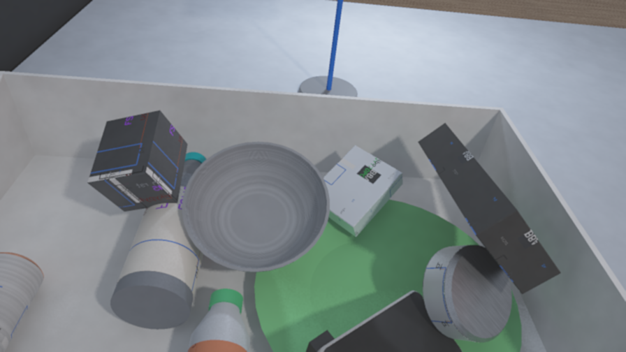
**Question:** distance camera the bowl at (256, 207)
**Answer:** Maybe 46.8 cm.

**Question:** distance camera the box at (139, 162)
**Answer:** Maybe 40.1 cm.

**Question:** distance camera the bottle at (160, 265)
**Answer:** Maybe 37.8 cm.

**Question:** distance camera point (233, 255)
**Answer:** Maybe 42.8 cm.

